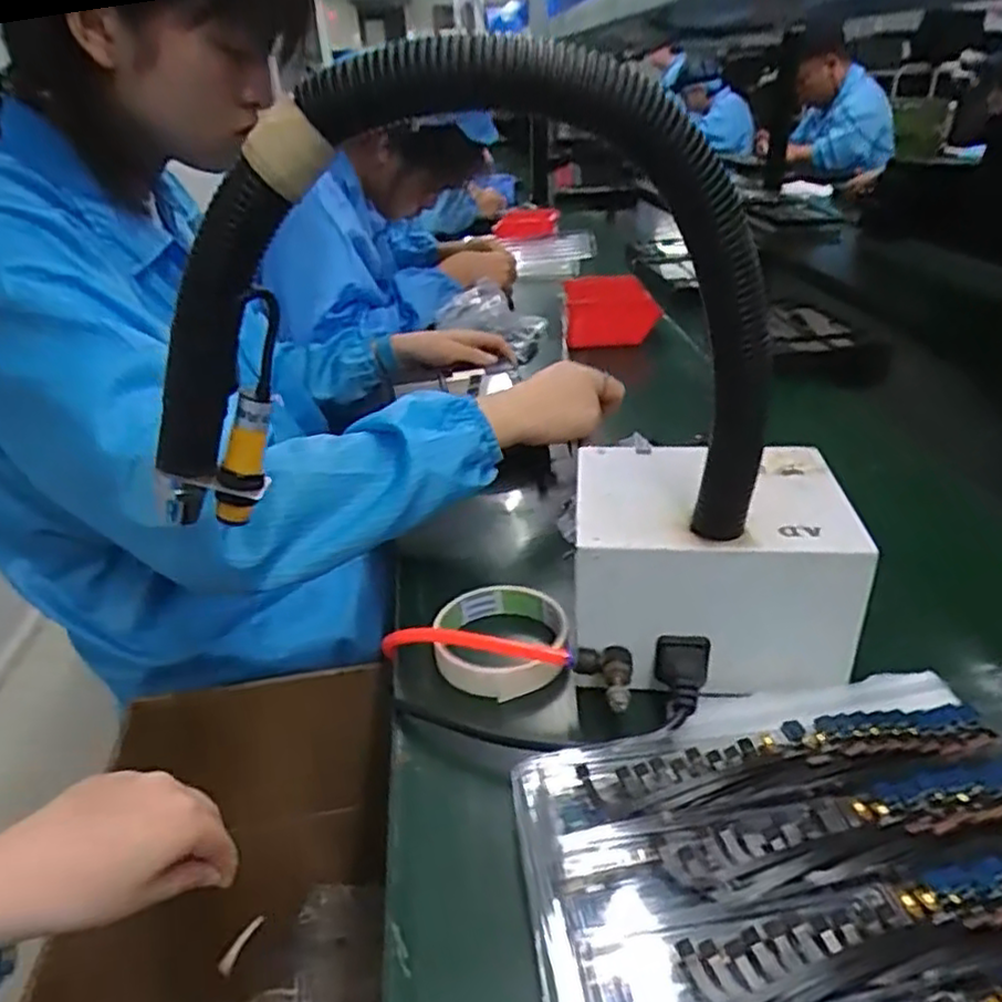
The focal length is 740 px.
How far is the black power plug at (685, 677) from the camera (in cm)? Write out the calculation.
Opposite edges: (684, 636), (675, 729)
Real size ~ 5.0 cm
Size in the image = sqrt((684 - 675)**2 + (729 - 636)**2) = 93 px
Distance = focal length * real size / size in the image = 740 * 5.0 / 93 = 39.8 cm
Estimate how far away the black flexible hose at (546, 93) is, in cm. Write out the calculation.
Opposite edges: (176, 298), (765, 294)
Real size ~ 25.8 cm
Size in the image = sqrt((765 - 176)**2 + (298 - 294)**2) = 589 px
Distance = focal length * real size / size in the image = 740 * 25.8 / 589 = 32.4 cm
